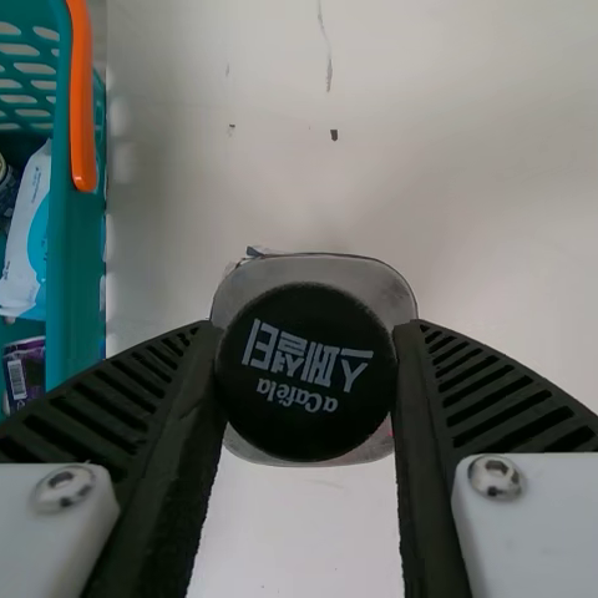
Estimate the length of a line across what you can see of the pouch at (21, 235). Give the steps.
Real span ≈ 11.6 cm
Edge pixels: (18, 316), (25, 165)
Apparent span = √((25 - 18)² + (316 - 165)²) = 151 px
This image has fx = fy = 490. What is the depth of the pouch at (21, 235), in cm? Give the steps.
Depth = focal length · real span / apparent span = 490 · 11.6 / 151 = 37.6 cm
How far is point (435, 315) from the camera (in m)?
0.275
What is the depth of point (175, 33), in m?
0.282
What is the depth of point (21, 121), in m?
0.377
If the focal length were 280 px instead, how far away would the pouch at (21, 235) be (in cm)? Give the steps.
Depth = focal length · real span / apparent span = 280 · 11.6 / 151 = 21.5 cm
